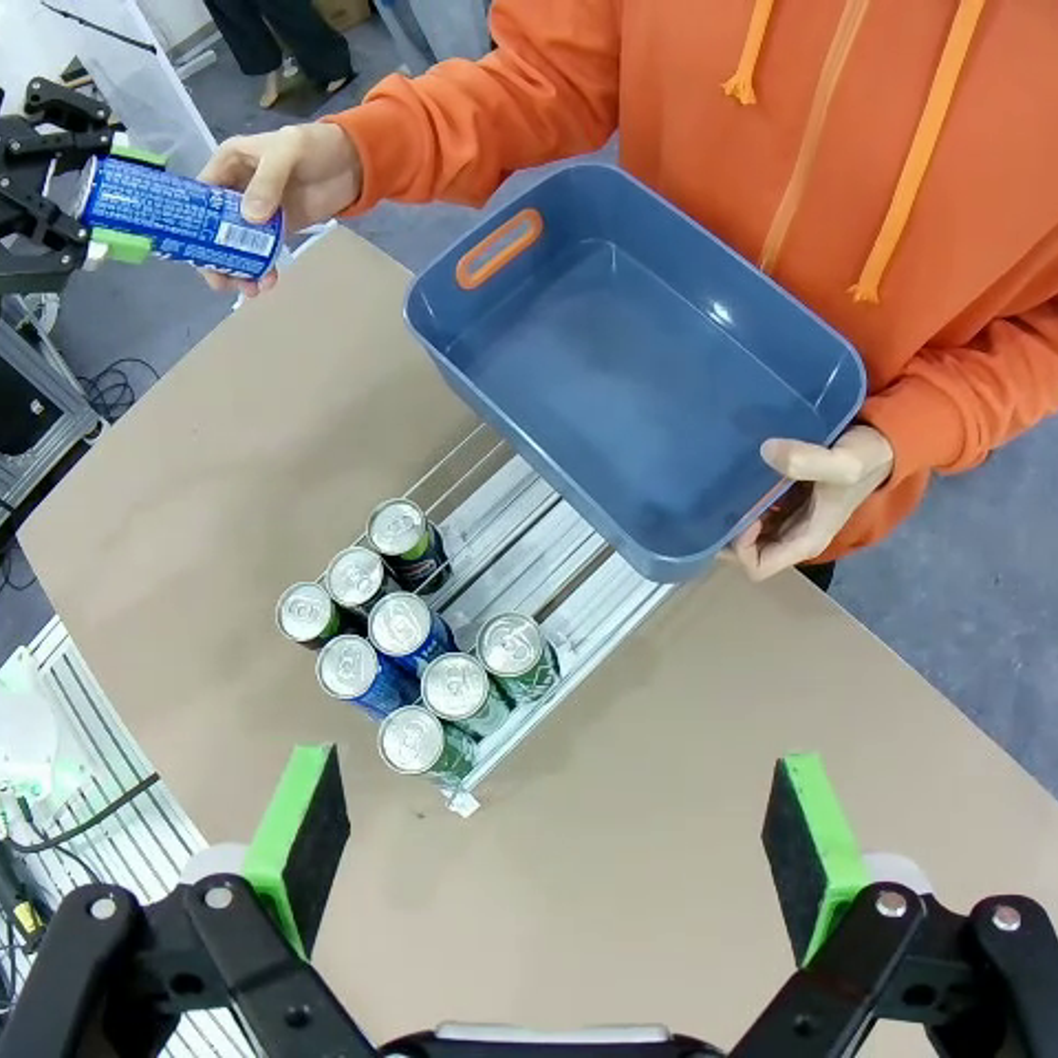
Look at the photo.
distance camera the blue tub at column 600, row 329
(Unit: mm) about 601mm
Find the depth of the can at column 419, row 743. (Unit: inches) about 22.8in
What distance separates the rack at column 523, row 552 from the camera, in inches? about 30.2in
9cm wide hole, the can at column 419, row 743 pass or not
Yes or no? yes
